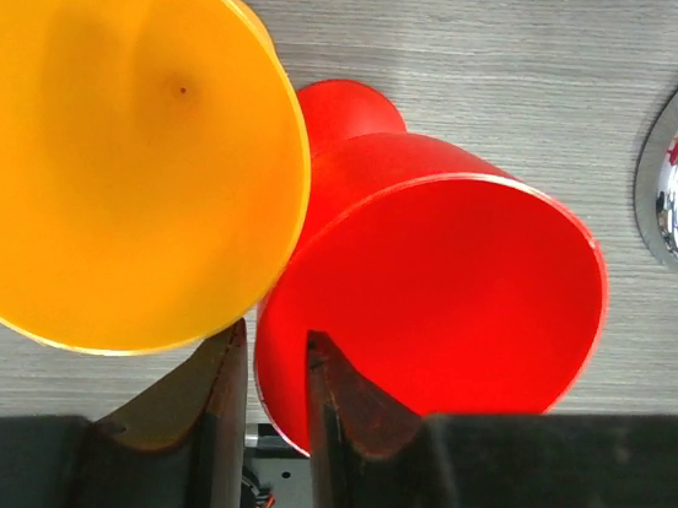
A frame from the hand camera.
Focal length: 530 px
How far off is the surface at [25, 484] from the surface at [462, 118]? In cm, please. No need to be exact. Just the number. 27
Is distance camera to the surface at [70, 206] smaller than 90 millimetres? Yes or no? No.
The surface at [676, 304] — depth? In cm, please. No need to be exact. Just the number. 34
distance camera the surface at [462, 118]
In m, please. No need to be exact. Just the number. 0.28
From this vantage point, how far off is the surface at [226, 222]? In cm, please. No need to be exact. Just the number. 14
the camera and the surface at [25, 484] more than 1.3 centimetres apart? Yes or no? Yes.
